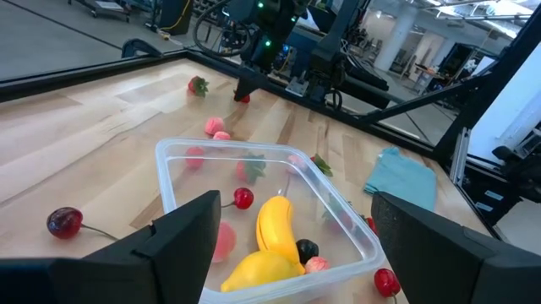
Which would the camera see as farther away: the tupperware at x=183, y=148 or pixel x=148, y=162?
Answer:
pixel x=148, y=162
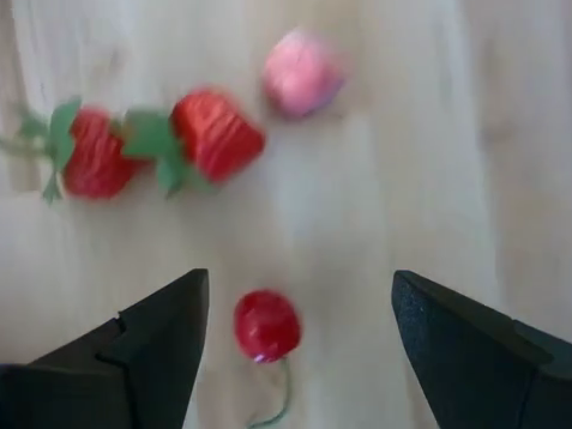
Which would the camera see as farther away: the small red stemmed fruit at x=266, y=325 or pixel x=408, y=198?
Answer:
pixel x=408, y=198
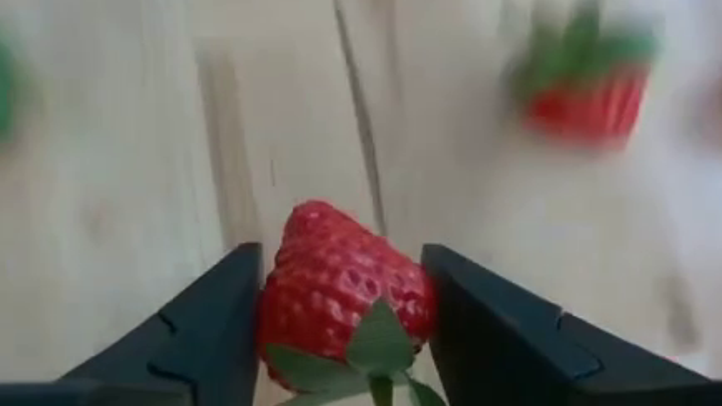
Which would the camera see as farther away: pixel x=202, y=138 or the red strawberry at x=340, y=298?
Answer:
pixel x=202, y=138
